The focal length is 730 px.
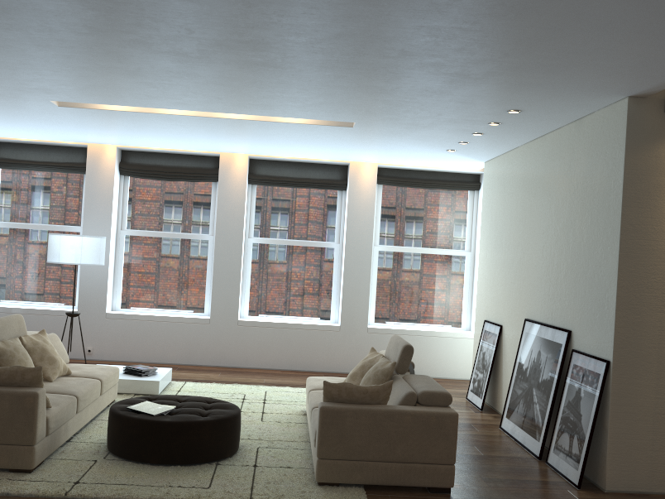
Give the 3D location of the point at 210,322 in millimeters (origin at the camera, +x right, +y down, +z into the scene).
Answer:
(-1719, 1026, 10316)

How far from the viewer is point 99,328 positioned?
33.5ft

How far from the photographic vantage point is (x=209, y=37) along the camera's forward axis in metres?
4.69

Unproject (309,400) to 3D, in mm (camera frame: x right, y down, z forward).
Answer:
(-206, 1364, 6635)

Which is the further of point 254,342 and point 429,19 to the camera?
point 254,342

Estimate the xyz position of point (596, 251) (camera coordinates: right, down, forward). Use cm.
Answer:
(214, 2, 596)

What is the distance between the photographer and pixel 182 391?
27.1ft

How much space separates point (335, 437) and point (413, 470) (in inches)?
24.0

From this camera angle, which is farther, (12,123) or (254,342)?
(254,342)

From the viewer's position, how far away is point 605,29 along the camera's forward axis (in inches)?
161

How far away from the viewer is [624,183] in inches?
219

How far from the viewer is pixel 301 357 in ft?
34.1

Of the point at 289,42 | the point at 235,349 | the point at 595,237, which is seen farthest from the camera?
the point at 235,349

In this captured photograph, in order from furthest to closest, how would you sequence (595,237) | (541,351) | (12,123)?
(12,123) → (541,351) → (595,237)

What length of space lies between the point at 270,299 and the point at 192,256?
1300 mm

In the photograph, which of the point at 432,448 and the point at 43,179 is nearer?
the point at 432,448

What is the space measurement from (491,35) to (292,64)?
1538 mm

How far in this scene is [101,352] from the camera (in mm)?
10218

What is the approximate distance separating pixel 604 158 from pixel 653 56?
149 cm

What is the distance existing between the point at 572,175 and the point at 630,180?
1011 millimetres

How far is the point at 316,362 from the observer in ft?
34.1

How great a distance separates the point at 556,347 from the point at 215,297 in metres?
5.24

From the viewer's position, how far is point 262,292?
10.7 metres
